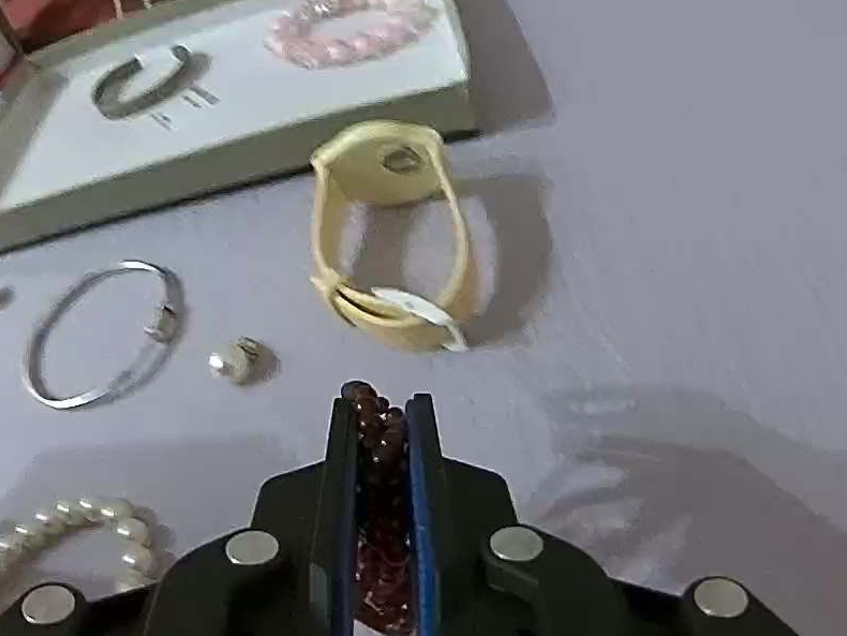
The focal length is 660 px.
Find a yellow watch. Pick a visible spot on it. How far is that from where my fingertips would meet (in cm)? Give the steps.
Where the fingertips would meet: pixel (387, 435), depth ~ 12.9 cm
Yellow watch: pixel (381, 162), depth ~ 22.9 cm
Ahead = object depth - fingertip depth = 22.9 - 12.9 = 10.0 cm
Right of the fingertips ~ -0.1 cm
Down from the fingertips ~ -6.8 cm
Distance = sqrt(ahead**2 + right**2 + down**2) = sqrt(10.0**2 + (-0.1)**2 + (-6.8)**2) = 12.1 cm
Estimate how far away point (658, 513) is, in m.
0.152
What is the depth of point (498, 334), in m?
0.203
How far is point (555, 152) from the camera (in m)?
0.253
